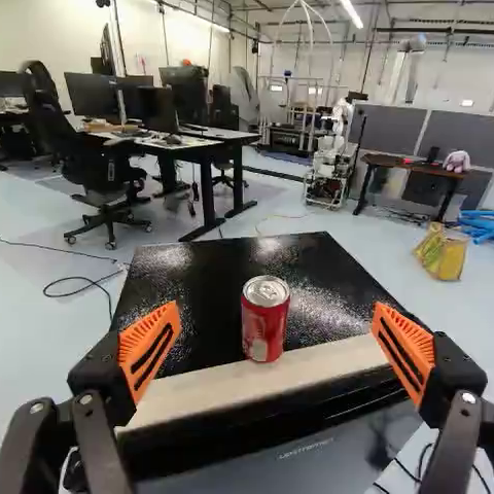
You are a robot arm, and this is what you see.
### The glossy red cylindrical drink can — how wide is it in reality in m? Format: JSON
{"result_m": 0.05}

### So which is further, the creased yellow bag or the soft-looking plush toy? Format: JSON
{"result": "soft-looking plush toy"}

### Tell me the distance from the viewpoint to the brown flat-topped desk. (in m) Format: JSON
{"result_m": 2.61}

